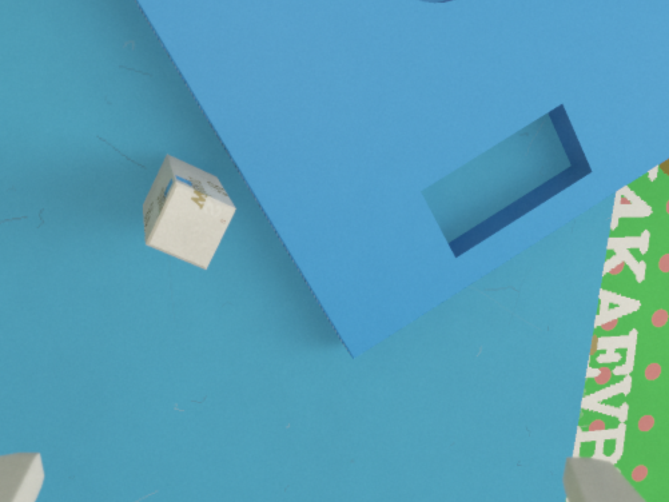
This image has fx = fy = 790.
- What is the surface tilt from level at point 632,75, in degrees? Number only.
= 0
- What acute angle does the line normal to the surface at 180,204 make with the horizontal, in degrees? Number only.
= 90
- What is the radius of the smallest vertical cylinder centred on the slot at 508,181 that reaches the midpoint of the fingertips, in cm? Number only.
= 10.8
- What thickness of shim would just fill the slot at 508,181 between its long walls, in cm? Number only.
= 2.8
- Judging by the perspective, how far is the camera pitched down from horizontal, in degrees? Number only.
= 69
